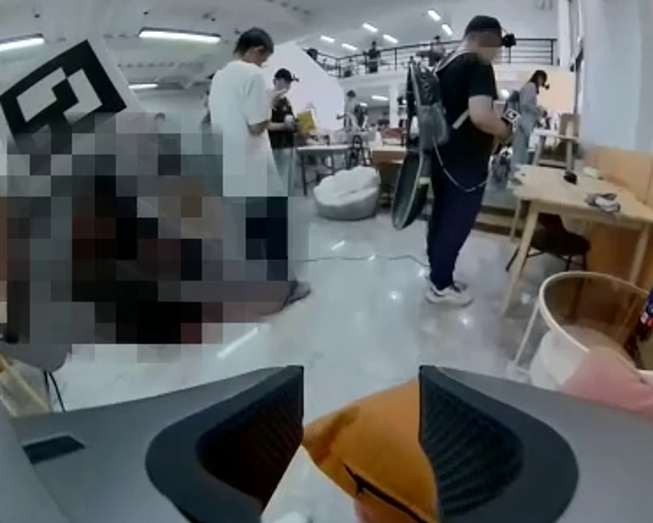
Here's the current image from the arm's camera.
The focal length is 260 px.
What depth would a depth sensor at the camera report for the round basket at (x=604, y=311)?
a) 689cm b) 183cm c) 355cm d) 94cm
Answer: d
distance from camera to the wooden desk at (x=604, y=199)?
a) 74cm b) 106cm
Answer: a
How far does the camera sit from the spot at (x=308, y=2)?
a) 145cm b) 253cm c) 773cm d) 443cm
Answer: b
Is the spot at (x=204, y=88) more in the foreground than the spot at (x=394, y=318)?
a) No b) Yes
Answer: a
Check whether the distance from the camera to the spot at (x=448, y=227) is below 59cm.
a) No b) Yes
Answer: a
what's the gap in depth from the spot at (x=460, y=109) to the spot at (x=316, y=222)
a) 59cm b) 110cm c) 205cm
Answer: c
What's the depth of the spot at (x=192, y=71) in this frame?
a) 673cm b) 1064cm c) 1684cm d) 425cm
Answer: d
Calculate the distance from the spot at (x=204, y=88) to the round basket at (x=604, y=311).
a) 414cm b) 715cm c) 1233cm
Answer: b
